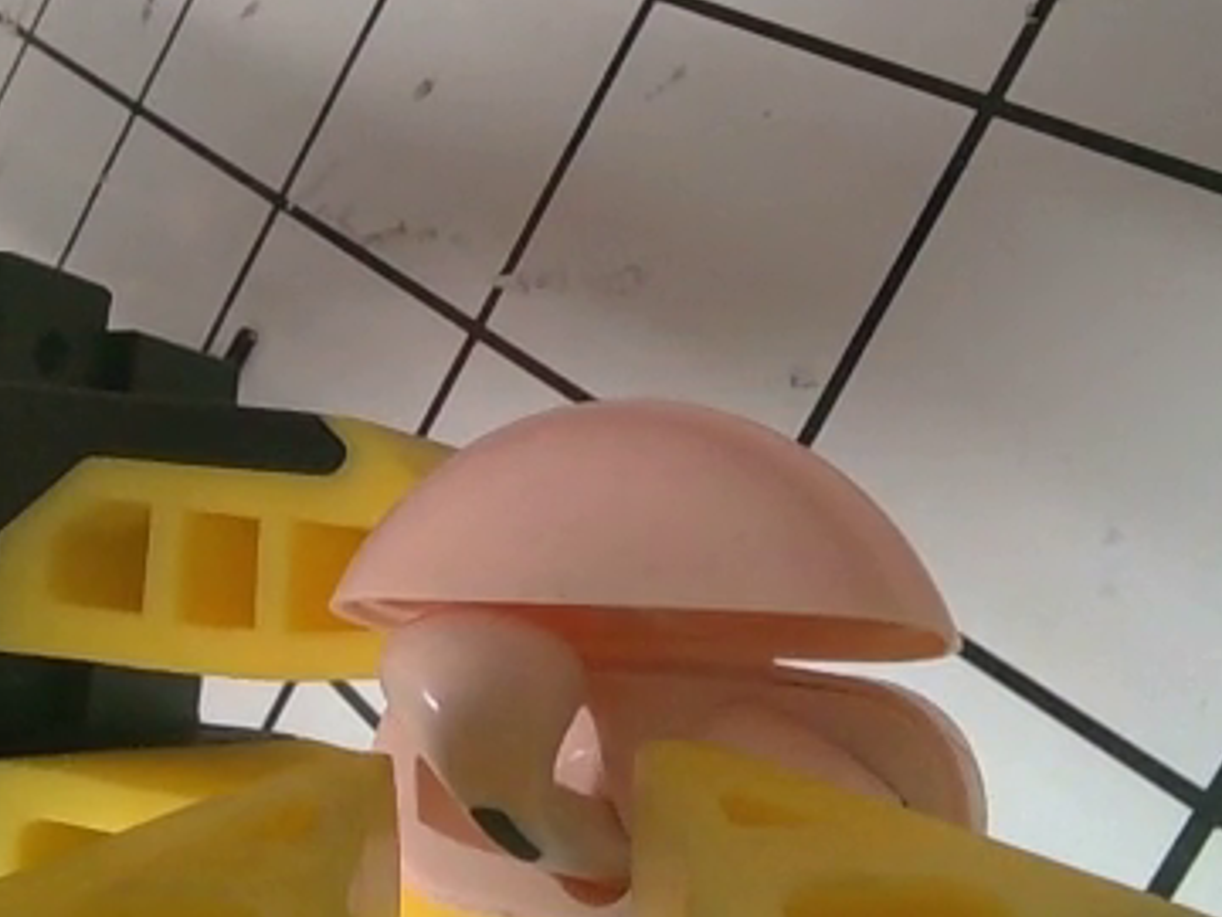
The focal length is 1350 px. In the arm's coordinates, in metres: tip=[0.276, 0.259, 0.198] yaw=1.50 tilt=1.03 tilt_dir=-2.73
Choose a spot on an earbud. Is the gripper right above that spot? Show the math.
Earbud: at (490, 745)
Going straight down, the gripper lands at: (539, 816)
Error right in the image ≈ -0.002 m
Error up in the image ≈ 0.005 m
Image right, in the arm's axes = (cos(yaw), sin(yaw)) = (cos(1.50), sin(1.50)) = (0.071, 0.997)
Image up, in the arm's axes = (-sin(yaw), cos(yaw)) = (-0.997, 0.071)
Move = error right × image right + error up × image up = -0.002 × (0.071, 0.997) + 0.005 × (-0.997, 0.071) = (-0.005, -0.002) m
Goal = tip + move = (0.276, 0.259) + (-0.005, -0.002) = (0.271, 0.257) m
Length of the move = √((-0.005)² + (-0.002)²) = 0.005 m
Lined up (within 0.02 m)? 0.005 < 0.02, so yes
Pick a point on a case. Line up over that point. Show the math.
Case: at (636, 528)
Going straight down, the gripper lands at: (539, 816)
Error right in the image ≈ 0.010 m
Error up in the image ≈ 0.019 m
Image right, in the arm's axes = (cos(yaw), sin(yaw)) = (cos(1.50), sin(1.50)) = (0.071, 0.997)
Image up, in the arm's axes = (-sin(yaw), cos(yaw)) = (-0.997, 0.071)
Move = error right × image right + error up × image up = 0.010 × (0.071, 0.997) + 0.019 × (-0.997, 0.071) = (-0.018, 0.011) m
Goal = tip + move = (0.276, 0.259) + (-0.018, 0.011) = (0.258, 0.270) m
Length of the move = √((-0.018)² + 0.011²) = 0.021 m
Lined up already (within 0.02 m)? 0.021 ≥ 0.02, so no
